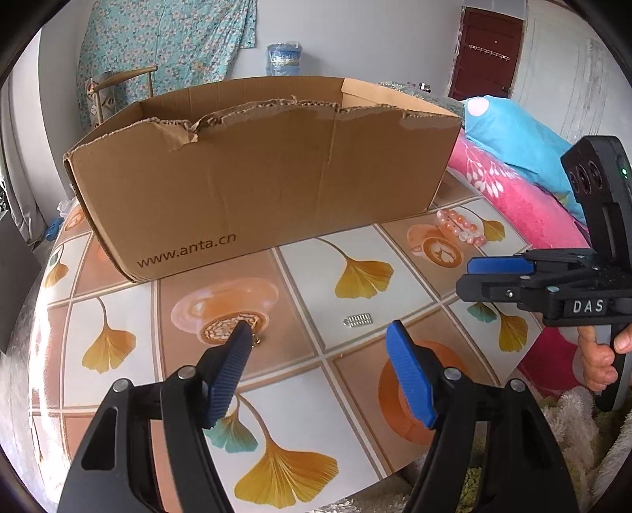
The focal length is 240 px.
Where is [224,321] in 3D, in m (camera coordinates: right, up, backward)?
(-0.057, -0.035, -0.142)

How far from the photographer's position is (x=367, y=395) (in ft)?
0.39

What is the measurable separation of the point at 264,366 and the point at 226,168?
114 mm

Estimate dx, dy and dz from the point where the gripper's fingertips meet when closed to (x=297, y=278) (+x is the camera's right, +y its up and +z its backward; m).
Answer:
(-0.013, 0.026, -0.041)

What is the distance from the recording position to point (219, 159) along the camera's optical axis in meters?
0.12

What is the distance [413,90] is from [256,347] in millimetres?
830

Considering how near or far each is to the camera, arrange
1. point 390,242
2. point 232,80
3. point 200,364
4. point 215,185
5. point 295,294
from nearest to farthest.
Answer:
point 200,364 → point 215,185 → point 295,294 → point 390,242 → point 232,80

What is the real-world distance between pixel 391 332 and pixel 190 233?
13.4 cm

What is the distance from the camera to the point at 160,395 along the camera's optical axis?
0.06 metres

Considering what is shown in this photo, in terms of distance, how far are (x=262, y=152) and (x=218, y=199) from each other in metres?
0.04

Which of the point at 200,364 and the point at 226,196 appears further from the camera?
the point at 226,196

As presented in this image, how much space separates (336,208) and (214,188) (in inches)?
3.69

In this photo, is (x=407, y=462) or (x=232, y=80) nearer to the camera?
(x=407, y=462)

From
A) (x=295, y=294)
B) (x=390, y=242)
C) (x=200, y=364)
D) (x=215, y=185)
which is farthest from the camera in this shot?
(x=390, y=242)

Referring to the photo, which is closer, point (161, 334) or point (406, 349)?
point (406, 349)

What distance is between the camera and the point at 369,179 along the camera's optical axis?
6.93 inches

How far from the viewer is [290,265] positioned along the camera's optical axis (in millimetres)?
178

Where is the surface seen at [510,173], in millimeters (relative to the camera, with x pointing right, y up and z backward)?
(371, 177, -326)

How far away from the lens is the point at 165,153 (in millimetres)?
98

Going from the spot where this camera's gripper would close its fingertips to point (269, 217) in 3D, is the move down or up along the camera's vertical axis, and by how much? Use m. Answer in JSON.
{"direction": "up", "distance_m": 0.069}

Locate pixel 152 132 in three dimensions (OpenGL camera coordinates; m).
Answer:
(-0.081, 0.066, -0.086)

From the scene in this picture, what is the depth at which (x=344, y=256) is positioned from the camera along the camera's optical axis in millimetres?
189

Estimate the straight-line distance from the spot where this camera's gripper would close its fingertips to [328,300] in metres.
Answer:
0.03

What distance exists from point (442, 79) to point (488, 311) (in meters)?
3.16

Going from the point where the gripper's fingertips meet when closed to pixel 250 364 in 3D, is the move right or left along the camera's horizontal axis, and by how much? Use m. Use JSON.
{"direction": "left", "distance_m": 0.037}

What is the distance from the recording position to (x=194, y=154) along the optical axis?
107mm

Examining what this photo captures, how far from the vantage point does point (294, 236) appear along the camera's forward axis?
0.19 metres
